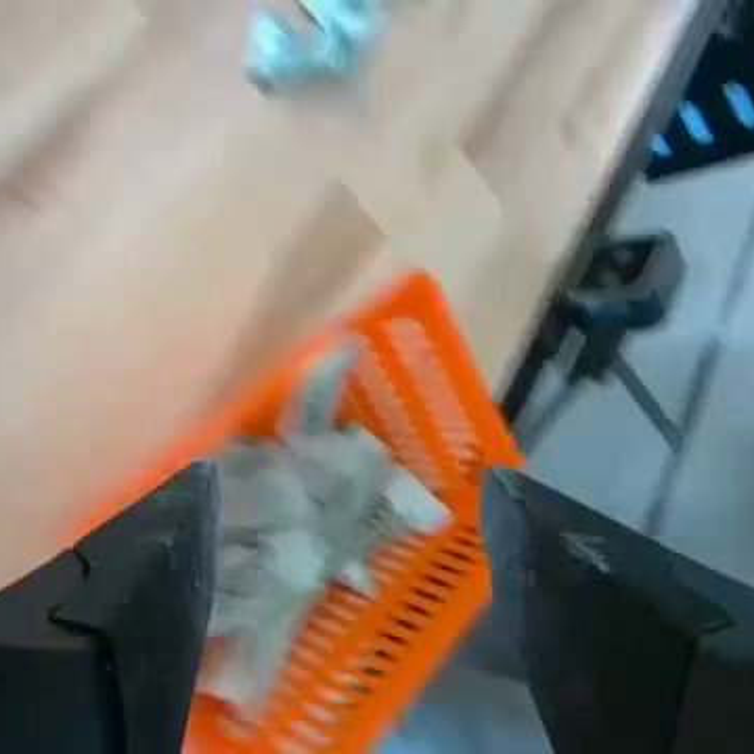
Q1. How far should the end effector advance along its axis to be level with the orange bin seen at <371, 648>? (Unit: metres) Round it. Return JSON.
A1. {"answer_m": 0.10}

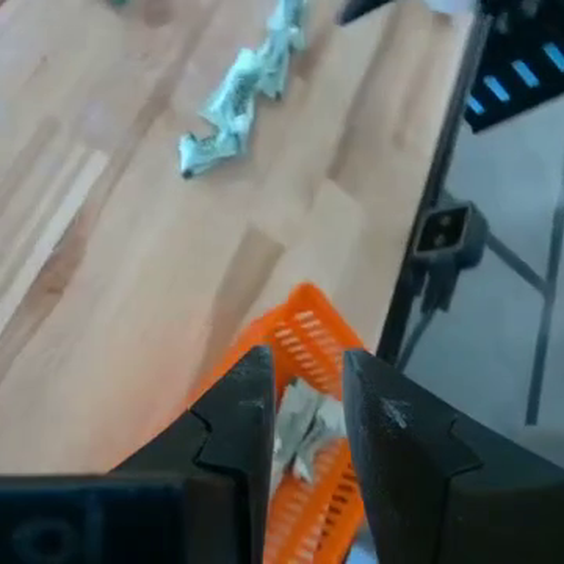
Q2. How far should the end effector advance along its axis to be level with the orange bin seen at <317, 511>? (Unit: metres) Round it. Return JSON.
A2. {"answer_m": 0.13}

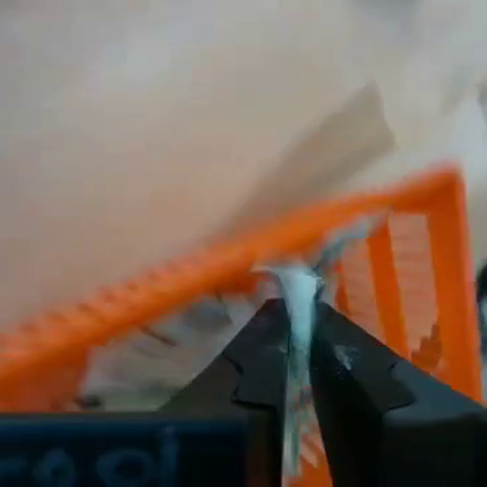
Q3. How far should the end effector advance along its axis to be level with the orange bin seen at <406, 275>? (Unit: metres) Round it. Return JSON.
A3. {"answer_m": 0.05}

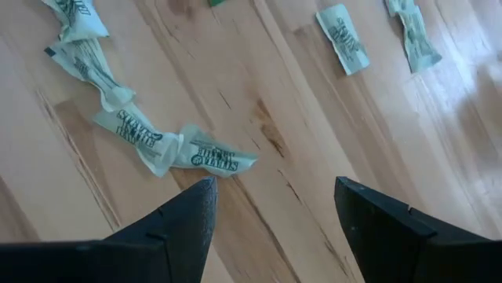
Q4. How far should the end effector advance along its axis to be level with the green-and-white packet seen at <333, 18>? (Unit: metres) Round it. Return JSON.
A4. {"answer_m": 0.15}

